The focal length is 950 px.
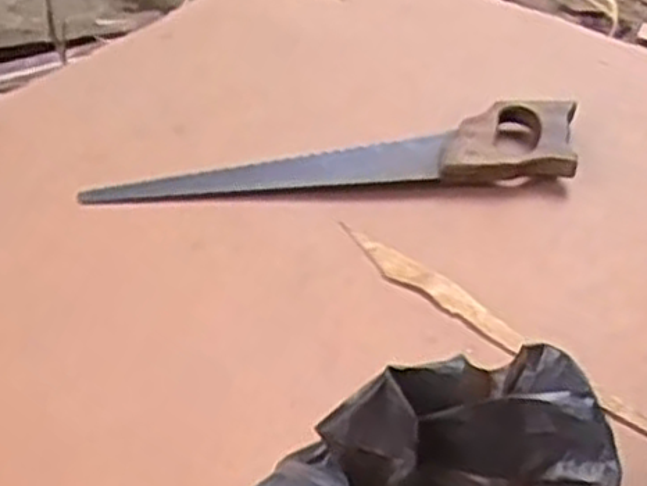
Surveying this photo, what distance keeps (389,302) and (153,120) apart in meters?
0.287

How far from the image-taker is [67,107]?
82.1 cm

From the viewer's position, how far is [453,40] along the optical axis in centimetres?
98.4

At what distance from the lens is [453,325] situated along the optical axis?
66.5 cm

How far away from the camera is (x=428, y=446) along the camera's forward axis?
0.422 meters

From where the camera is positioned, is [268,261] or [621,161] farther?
[621,161]

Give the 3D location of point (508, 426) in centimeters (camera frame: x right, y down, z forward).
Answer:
(8.4, 8.3, 42.5)

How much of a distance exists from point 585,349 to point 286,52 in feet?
1.499

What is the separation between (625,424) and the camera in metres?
0.607

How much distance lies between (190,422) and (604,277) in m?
0.336

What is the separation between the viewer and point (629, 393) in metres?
0.621

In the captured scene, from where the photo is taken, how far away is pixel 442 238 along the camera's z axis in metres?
0.723

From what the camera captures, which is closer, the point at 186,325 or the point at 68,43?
the point at 186,325

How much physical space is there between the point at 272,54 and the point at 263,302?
13.94 inches

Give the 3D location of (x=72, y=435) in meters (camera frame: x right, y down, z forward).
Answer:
(-0.151, 0.116, 0.572)

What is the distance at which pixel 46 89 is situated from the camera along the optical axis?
84.0 cm

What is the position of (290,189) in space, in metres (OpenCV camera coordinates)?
(-0.026, -0.042, 0.752)

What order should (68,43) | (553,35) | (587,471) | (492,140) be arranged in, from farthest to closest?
1. (68,43)
2. (553,35)
3. (492,140)
4. (587,471)

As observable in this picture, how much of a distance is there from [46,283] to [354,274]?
0.218 metres

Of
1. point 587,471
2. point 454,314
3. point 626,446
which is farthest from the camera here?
point 454,314

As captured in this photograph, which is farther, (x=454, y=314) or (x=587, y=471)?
(x=454, y=314)

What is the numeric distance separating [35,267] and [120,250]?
60mm

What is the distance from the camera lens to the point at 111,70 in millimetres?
872
